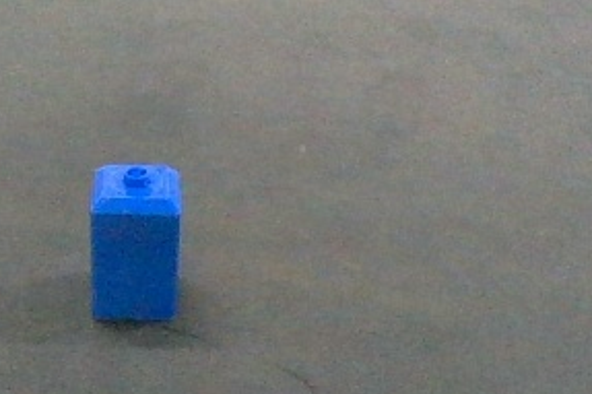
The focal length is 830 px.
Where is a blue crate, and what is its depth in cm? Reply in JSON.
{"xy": [135, 197], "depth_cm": 42.3}
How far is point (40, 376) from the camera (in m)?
0.413
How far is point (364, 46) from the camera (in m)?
0.878
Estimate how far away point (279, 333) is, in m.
0.450
